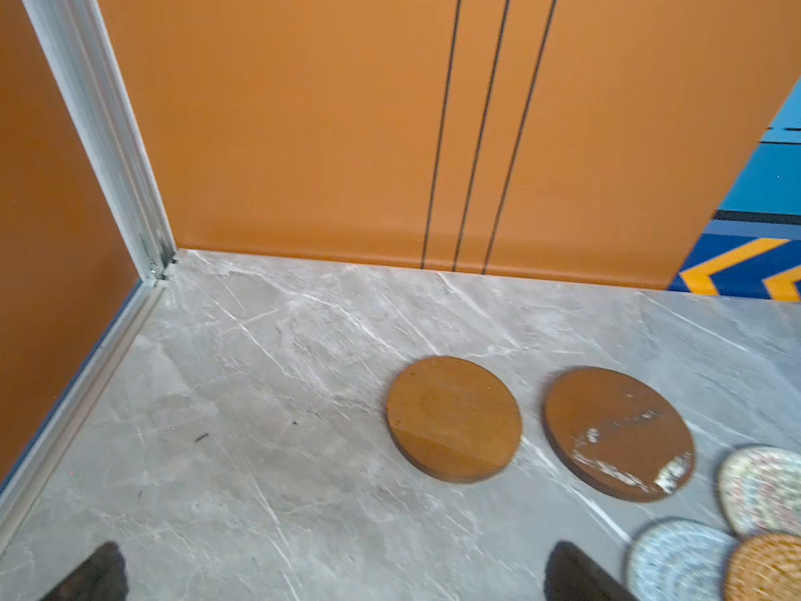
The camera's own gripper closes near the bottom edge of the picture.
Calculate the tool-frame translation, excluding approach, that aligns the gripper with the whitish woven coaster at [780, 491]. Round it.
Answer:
You'd move 0.33m to the right and 0.16m down.
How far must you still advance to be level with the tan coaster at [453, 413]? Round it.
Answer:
0.22m or so.
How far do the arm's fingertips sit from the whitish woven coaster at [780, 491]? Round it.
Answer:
0.40m.
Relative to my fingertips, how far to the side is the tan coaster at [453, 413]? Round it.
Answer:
Just about 0.10m to the right.
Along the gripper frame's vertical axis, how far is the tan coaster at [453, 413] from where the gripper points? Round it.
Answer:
It's 0.14m down.
